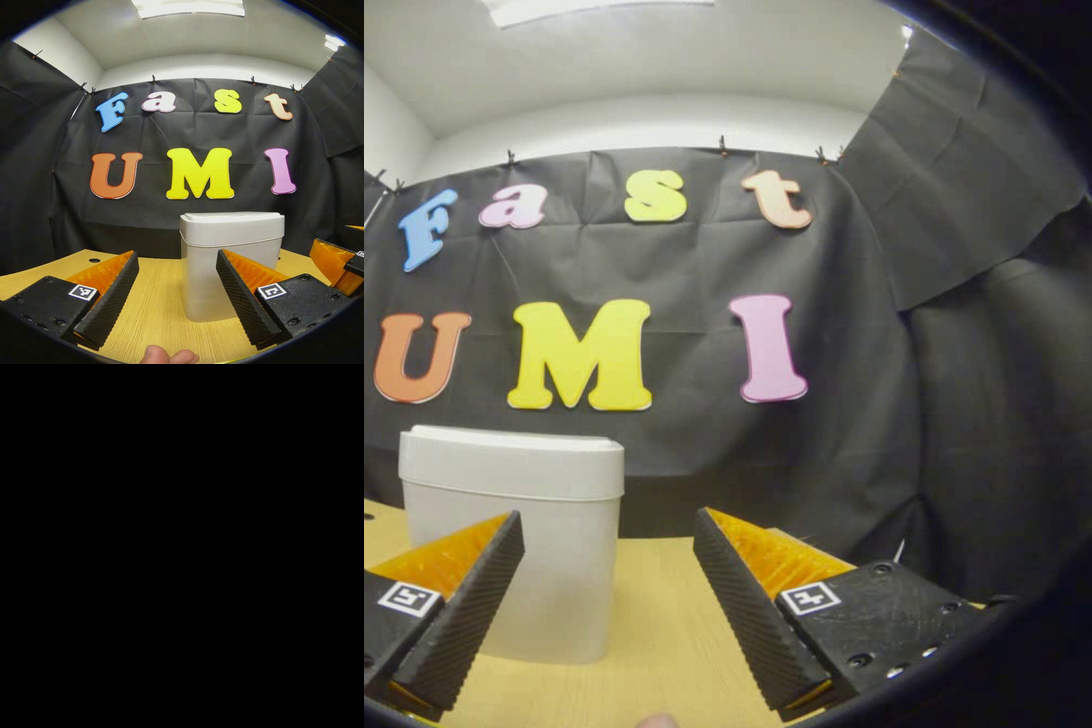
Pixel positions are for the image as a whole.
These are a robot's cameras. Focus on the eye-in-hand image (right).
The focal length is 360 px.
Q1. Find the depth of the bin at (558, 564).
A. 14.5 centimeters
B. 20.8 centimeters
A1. B

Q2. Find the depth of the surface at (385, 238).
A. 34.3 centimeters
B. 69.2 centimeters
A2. B

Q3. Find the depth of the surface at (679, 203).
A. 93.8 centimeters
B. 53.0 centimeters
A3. A

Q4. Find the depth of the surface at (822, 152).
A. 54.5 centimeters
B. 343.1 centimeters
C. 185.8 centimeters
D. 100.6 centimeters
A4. D

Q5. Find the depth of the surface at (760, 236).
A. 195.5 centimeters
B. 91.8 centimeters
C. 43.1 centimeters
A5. B

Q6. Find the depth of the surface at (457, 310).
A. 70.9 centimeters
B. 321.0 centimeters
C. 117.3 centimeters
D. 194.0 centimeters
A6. A

